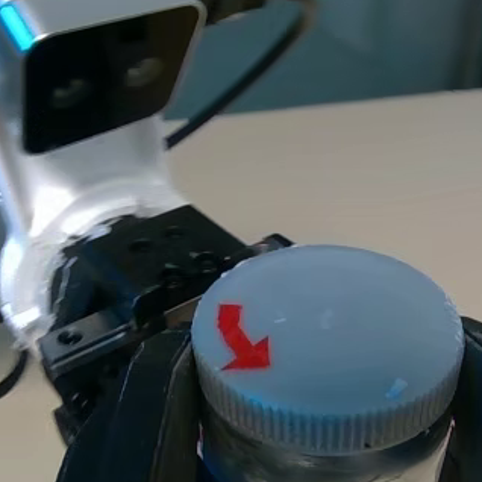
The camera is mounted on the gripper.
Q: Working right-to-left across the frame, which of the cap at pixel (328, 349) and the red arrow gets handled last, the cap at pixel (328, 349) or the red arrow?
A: The red arrow.
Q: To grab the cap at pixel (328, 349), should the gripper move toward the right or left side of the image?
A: Right.
